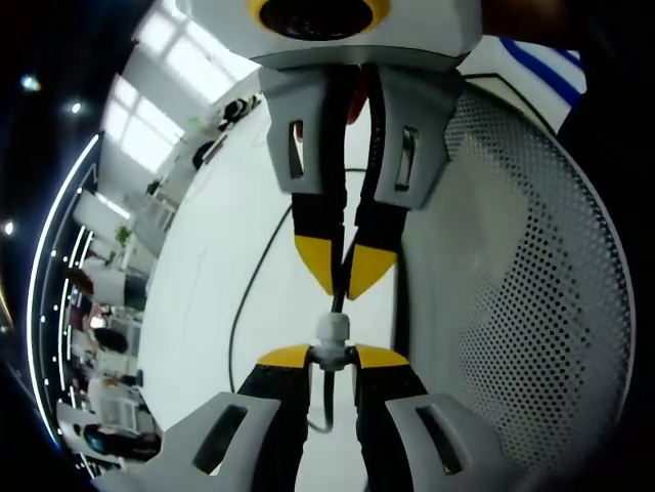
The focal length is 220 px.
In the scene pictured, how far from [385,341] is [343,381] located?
82 mm

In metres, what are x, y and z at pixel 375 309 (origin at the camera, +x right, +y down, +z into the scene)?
(0.060, 0.083, 0.281)

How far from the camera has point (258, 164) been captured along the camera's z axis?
2.153 ft

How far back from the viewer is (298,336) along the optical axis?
1.049 feet

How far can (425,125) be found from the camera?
0.205ft

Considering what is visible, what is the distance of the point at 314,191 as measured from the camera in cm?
9.2

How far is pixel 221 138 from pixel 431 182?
1452 mm

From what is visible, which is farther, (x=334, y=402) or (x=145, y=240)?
(x=145, y=240)

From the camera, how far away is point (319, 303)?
0.33m

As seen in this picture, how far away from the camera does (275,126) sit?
81 millimetres

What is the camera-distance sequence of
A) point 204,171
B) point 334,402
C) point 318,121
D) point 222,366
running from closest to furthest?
point 318,121, point 334,402, point 222,366, point 204,171

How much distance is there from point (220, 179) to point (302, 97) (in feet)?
2.91

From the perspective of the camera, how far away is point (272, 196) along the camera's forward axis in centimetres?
52.0

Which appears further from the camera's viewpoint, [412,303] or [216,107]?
[216,107]

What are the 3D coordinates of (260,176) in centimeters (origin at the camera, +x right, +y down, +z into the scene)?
(-21.3, -21.3, 60.6)

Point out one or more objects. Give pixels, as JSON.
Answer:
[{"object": "white cable gland", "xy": [334, 338]}]

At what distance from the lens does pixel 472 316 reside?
0.21 metres

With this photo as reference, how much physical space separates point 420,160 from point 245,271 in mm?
449
